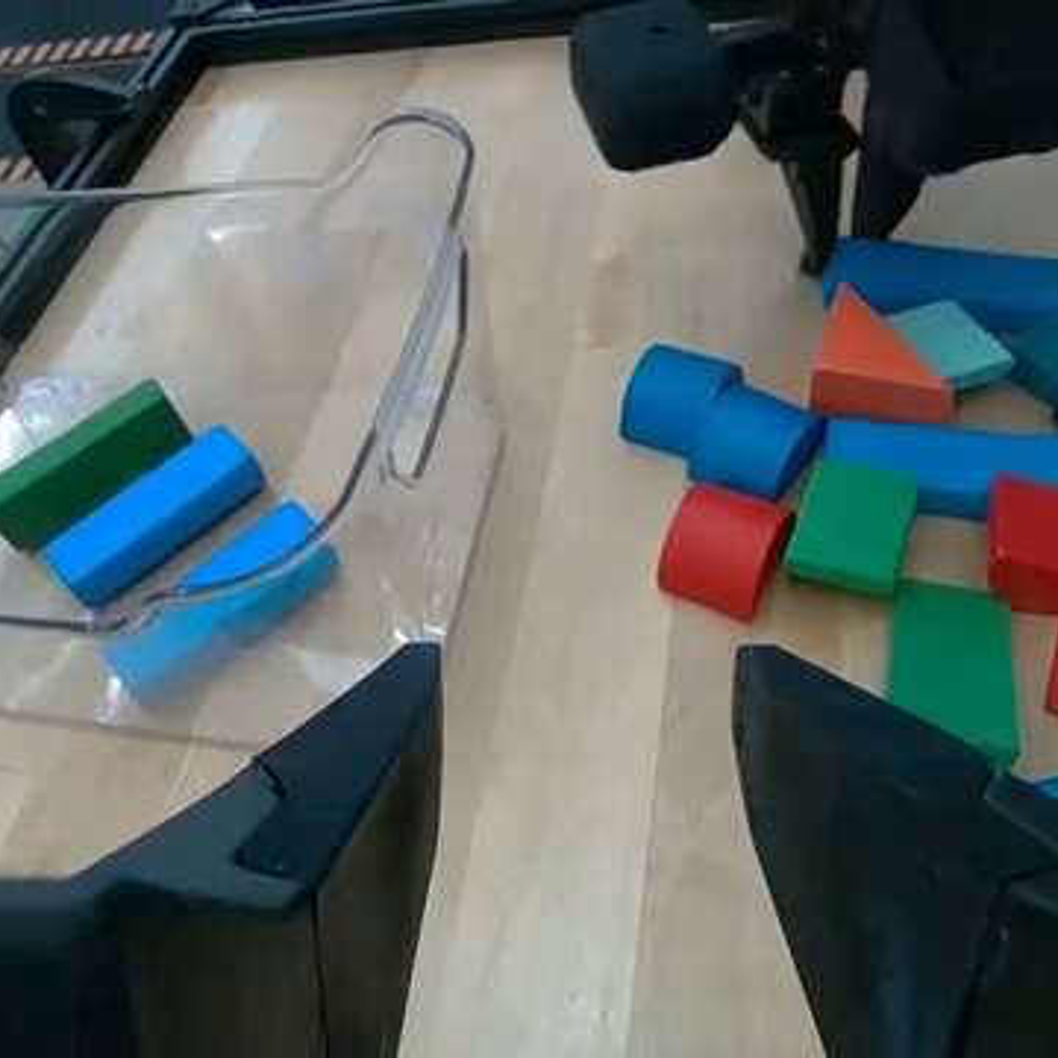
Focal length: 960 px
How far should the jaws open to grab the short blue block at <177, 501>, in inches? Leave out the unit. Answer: 1.0
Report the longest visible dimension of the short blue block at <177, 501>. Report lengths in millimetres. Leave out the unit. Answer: 73
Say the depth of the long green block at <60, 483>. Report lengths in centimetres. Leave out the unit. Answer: 33.2
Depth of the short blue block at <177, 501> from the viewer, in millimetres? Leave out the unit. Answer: 319
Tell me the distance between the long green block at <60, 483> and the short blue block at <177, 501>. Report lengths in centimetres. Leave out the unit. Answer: 4.8
